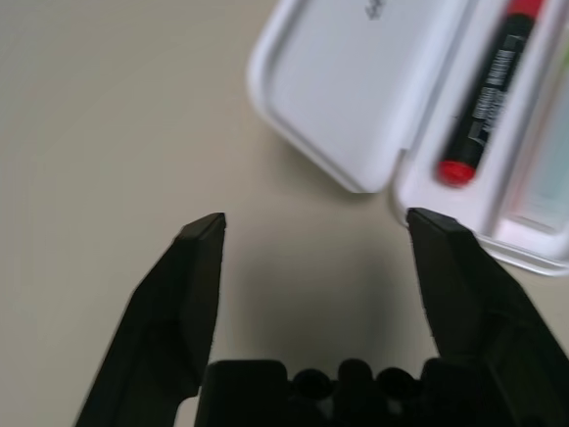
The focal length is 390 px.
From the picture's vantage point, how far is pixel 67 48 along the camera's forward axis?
0.288 meters

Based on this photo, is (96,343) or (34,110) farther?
(34,110)

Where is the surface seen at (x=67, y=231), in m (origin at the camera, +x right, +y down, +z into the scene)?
(-0.134, 0.011, 0.237)

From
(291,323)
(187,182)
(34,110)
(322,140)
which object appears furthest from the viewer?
(34,110)

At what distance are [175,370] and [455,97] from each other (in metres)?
0.181

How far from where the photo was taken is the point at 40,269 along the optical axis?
23.4 cm

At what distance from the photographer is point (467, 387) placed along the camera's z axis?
61mm

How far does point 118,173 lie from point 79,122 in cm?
5.6

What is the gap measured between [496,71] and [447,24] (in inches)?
1.48

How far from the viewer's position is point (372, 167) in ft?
0.579

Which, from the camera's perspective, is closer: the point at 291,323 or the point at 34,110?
the point at 291,323

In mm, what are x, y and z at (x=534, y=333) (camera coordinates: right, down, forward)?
(46, 22, 70)

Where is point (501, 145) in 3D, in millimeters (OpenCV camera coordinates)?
(103, -32, 180)

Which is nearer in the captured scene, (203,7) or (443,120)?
(443,120)

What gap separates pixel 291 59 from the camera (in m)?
0.141

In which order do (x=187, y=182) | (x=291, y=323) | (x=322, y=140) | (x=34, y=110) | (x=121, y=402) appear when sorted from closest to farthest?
(x=121, y=402)
(x=322, y=140)
(x=291, y=323)
(x=187, y=182)
(x=34, y=110)

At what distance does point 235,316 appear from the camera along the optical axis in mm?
193

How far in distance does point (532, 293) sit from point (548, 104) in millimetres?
90

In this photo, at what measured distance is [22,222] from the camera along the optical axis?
24.9 centimetres

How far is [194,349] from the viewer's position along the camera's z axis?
8.3cm

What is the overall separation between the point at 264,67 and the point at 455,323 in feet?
0.327

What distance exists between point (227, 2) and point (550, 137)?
0.695 ft

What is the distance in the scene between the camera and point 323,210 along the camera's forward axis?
0.198 meters
